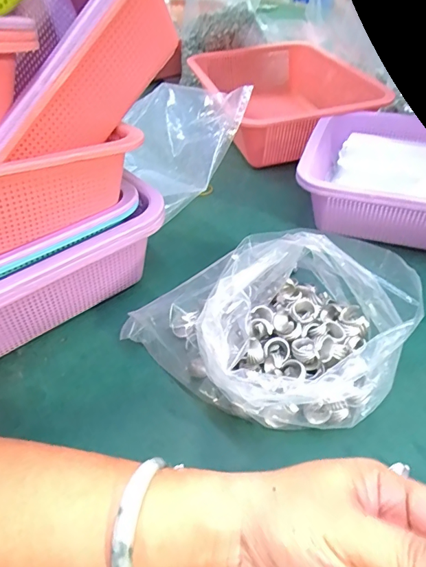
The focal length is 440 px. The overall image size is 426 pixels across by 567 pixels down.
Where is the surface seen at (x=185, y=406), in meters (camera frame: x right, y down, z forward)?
(-0.021, 0.095, 0.337)

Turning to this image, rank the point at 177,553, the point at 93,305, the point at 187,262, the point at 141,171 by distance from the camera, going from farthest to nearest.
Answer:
the point at 141,171
the point at 187,262
the point at 93,305
the point at 177,553

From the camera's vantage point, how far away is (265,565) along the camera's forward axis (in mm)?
195

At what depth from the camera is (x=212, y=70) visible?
76.2 centimetres

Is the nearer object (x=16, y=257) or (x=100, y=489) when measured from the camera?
(x=100, y=489)

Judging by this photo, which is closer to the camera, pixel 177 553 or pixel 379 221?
pixel 177 553

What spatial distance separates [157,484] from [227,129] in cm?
41.8

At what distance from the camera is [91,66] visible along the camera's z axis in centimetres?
30.6

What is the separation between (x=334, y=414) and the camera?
309 millimetres

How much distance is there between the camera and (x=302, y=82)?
2.580 ft

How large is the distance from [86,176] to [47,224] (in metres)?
0.053

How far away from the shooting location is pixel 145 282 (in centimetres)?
44.4

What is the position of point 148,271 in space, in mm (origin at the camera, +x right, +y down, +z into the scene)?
(-66, -12, 451)

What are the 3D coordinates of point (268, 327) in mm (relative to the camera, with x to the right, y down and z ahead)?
(42, 34, 332)

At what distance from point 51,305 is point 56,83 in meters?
0.171

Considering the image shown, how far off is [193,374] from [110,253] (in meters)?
0.119

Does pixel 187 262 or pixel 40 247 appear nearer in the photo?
pixel 40 247

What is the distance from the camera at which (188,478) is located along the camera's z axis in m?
0.225

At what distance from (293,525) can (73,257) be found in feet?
0.771

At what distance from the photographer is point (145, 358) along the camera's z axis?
14.67 inches

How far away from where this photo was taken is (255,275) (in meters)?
0.328

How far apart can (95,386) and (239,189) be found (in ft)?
1.073

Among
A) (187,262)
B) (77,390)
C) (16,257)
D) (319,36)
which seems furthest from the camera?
(319,36)
